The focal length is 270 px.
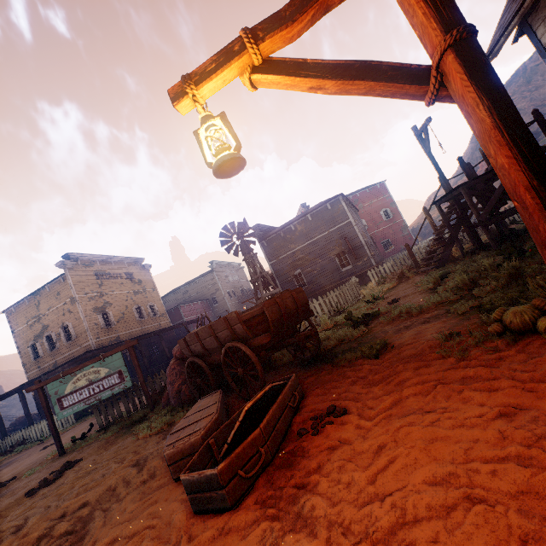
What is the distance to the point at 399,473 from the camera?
1903 mm

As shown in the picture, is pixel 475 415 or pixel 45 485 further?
pixel 45 485

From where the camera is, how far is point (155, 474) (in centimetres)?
371

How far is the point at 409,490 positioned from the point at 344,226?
68.6ft

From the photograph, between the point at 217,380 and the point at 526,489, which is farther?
the point at 217,380

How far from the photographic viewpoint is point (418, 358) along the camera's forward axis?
11.6ft

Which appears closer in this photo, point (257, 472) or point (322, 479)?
point (322, 479)

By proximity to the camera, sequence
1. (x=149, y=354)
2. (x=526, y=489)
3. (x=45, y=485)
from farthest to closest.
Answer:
(x=149, y=354) > (x=45, y=485) > (x=526, y=489)

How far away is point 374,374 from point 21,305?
31118 millimetres

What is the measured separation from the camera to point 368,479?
77.1 inches

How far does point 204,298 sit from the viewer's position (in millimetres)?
46344

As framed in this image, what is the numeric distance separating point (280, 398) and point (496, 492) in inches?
89.0

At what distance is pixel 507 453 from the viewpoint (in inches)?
65.7

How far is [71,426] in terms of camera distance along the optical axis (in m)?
15.0

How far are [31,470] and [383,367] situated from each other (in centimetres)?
1015

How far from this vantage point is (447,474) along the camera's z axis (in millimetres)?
1714

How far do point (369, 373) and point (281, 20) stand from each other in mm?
3902

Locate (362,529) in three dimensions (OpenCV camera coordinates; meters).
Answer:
(0.52, 1.50, 1.60)

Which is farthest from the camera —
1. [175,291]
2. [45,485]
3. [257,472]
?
[175,291]

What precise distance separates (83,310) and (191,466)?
2482 centimetres

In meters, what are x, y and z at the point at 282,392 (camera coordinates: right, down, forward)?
(0.13, 1.55, 3.53)

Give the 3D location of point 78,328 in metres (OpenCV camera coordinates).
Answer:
(-15.89, 4.50, 22.34)

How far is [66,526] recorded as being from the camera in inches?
128
